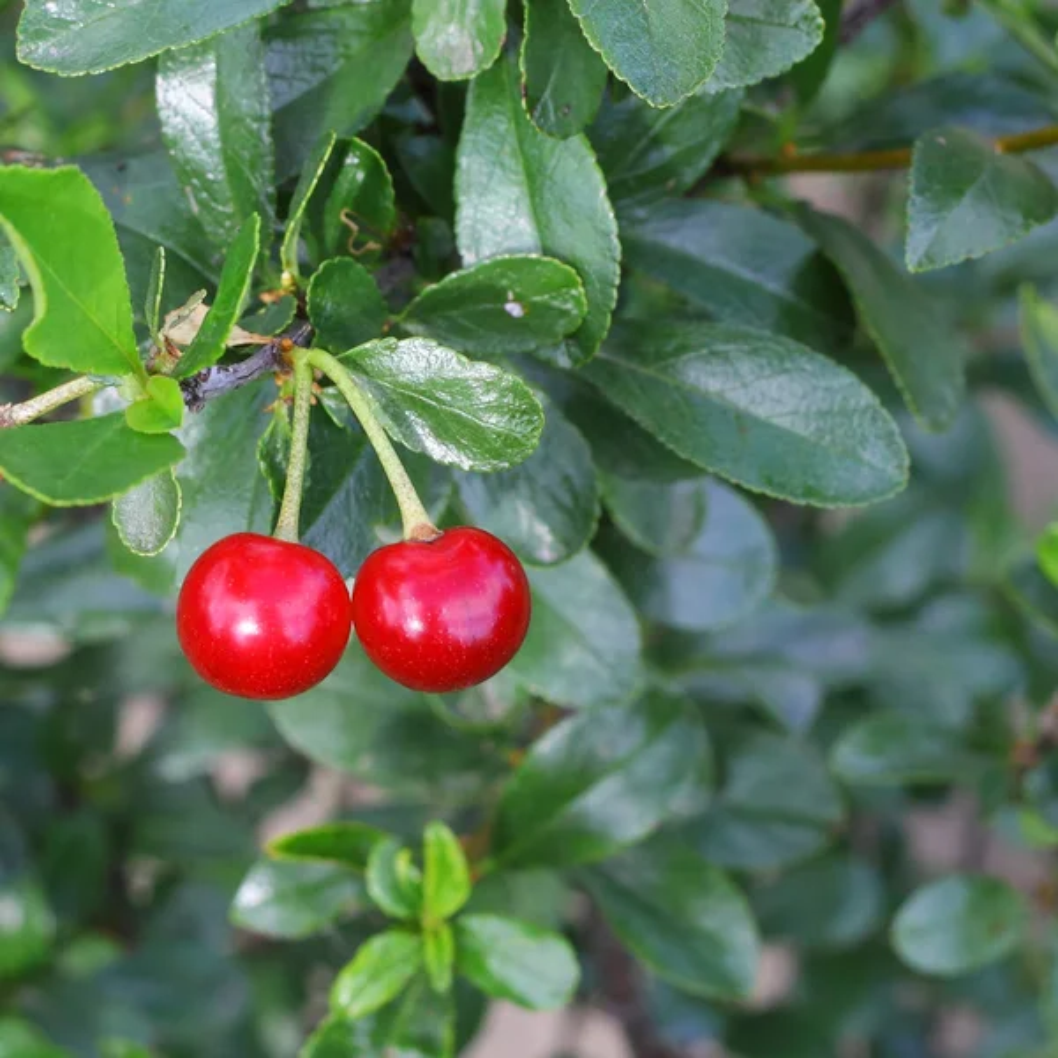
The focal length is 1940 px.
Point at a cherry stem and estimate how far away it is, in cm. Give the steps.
Location: (381, 448)
Edge pixels: (321, 350), (431, 538)
Size in pixels = sqrt((431 - 321)^2 + (538 - 350)^2) = 218 px
Real size ≈ 1.6 cm
Distance from the camera = focal length * real size / size in pixels = 1940 * 1.6 / 218 = 14.2 cm
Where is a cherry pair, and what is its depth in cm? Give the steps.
Location: (388, 612)
Edge pixels: (177, 619), (529, 605)
Size in pixels = sqrt((529 - 177)^2 + (619 - 605)^2) = 352 px
Real size ≈ 2.6 cm
Distance from the camera = focal length * real size / size in pixels = 1940 * 2.6 / 352 = 14.3 cm
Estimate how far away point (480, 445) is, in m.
0.14
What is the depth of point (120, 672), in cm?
25.2
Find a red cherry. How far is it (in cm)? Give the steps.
Location: (441, 609)
Edge pixels: (357, 628), (528, 589)
Size in pixels = sqrt((528 - 357)^2 + (628 - 589)^2) = 175 px
Real size ≈ 1.3 cm
Distance from the camera = focal length * real size / size in pixels = 1940 * 1.3 / 175 = 14.4 cm
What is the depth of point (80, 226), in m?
0.14
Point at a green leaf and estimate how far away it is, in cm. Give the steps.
Location: (757, 411)
Edge pixels: (605, 351), (905, 471)
Size in pixels = sqrt((905 - 605)^2 + (471 - 351)^2) = 323 px
Real size ≈ 2.8 cm
Distance from the camera = focal length * real size / size in pixels = 1940 * 2.8 / 323 = 16.8 cm
